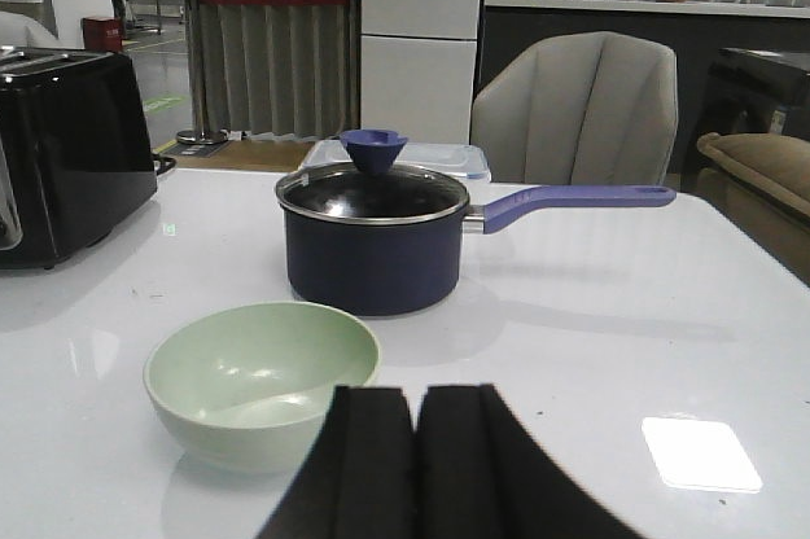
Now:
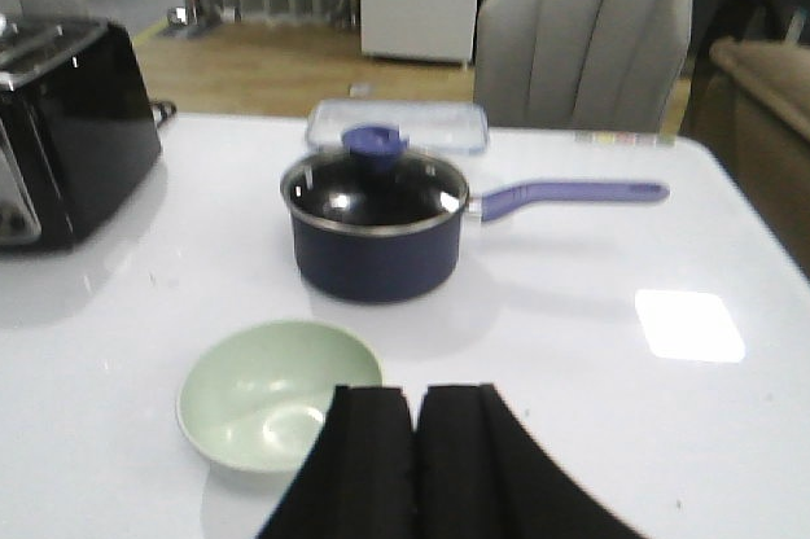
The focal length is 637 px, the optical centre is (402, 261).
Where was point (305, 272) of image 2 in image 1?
[296, 285]
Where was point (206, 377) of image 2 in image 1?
[182, 362]
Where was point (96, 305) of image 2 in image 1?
[71, 313]
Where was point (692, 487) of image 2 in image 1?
[734, 484]
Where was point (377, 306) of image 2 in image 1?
[373, 318]
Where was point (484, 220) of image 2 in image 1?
[485, 232]
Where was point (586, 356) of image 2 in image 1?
[601, 363]
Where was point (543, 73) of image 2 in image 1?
[537, 161]
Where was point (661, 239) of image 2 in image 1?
[670, 267]
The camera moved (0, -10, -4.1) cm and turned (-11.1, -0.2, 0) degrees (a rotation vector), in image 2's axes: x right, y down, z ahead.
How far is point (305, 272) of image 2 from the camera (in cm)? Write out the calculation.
Match in image 1: (296, 285)
Lens distortion: small
With the camera's turn undone = (296, 285) rotated by (11.1, 0.2, 0) degrees = (297, 161)
Shift in y = 161 - 272 = -111 px
Pixels from centre = 161 - 261 = -100 px
Depth = (focal length * move down - pixels from centre * move ahead) / shift = (637 * (-10) - (-100) * (-4.1)) / (-111) = (-6370 - 410) / (-111) = -6780 / (-111) = 61.1 cm
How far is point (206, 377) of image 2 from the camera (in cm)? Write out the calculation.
Match in image 1: (182, 362)
Lens distortion: small
With the camera's turn undone = (182, 362) rotated by (11.1, 0.2, 0) degrees = (187, 238)
Shift in y = 238 - 377 = -139 px
Pixels from centre = 238 - 261 = -23 px
Depth = (focal length * move down - pixels from centre * move ahead) / shift = (637 * (-10) - (-23) * (-4.1)) / (-139) = (-6370 - 94.3) / (-139) = -6464.3 / (-139) = 46.5 cm
